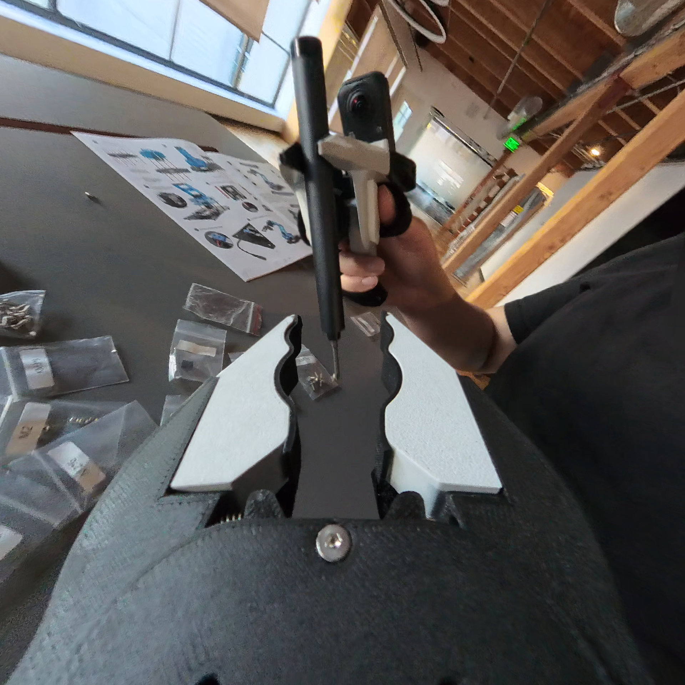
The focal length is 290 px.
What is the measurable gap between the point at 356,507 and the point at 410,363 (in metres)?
0.181

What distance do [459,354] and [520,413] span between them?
0.388ft

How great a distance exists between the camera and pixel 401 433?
0.074 meters

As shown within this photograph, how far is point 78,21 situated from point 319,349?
4.402m

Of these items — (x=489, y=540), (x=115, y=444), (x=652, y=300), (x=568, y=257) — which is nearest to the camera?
(x=489, y=540)

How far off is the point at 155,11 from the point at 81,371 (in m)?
4.846

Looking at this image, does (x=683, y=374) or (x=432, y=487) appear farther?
(x=683, y=374)

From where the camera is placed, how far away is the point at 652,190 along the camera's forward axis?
3.758 metres

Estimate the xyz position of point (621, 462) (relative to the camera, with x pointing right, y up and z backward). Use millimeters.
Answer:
(201, -86, -207)

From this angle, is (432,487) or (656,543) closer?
(432,487)

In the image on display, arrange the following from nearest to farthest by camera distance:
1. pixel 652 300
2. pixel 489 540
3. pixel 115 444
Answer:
pixel 489 540, pixel 115 444, pixel 652 300

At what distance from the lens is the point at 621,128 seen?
13.863 feet

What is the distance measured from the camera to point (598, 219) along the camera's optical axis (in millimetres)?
4236

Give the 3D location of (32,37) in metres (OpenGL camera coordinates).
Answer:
(-2.406, 2.364, -2.229)

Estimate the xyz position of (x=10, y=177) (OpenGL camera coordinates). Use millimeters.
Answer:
(-300, 149, -260)

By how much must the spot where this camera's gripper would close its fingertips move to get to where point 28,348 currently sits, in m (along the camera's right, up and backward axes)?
(-0.196, -0.018, -0.027)

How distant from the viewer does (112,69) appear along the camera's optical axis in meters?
2.771

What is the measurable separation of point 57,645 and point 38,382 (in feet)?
0.622

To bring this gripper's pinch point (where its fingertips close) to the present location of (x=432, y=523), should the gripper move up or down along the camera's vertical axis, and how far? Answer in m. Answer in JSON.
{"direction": "down", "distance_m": 0.048}

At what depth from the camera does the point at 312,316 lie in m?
0.372

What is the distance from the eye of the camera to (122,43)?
2954 mm

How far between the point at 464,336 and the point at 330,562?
1.198 ft

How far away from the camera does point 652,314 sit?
24.0 cm

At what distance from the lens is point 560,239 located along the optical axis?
209.0 centimetres

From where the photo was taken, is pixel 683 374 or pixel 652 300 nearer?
pixel 683 374

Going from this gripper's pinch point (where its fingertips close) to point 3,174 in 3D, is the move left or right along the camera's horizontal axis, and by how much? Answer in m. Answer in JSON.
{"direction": "left", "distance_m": 0.304}

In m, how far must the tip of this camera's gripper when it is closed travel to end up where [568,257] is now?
5.499
